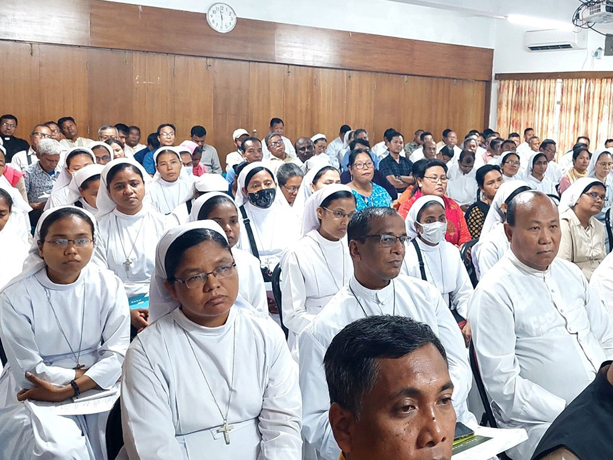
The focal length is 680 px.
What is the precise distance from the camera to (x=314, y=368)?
8.59ft

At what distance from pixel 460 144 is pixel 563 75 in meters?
2.78

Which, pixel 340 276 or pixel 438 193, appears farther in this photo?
pixel 438 193

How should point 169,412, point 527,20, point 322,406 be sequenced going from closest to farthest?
point 169,412 < point 322,406 < point 527,20

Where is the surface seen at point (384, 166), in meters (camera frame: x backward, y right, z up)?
(-9.70, 1.12, 0.90)

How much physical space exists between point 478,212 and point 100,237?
3409mm

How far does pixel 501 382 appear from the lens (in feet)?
9.02

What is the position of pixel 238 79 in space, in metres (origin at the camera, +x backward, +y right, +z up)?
(-12.41, -1.24, 2.75)

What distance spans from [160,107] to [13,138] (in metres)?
2.59

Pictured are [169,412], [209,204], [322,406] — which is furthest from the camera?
[209,204]

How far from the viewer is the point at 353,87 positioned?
546 inches

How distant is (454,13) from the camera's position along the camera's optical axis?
584 inches

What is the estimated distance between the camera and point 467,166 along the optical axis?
30.9ft

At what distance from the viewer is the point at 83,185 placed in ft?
16.4

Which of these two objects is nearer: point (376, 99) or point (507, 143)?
point (507, 143)

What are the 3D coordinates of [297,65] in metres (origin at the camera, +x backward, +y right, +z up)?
(-13.08, -0.17, 3.17)

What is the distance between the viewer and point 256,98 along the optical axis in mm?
12685

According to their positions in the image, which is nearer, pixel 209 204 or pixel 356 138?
pixel 209 204

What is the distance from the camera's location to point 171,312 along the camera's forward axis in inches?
93.2

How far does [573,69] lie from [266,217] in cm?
1141

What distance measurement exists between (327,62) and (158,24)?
11.6 ft

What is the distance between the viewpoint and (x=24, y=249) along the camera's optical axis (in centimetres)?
409

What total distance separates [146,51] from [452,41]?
704 cm
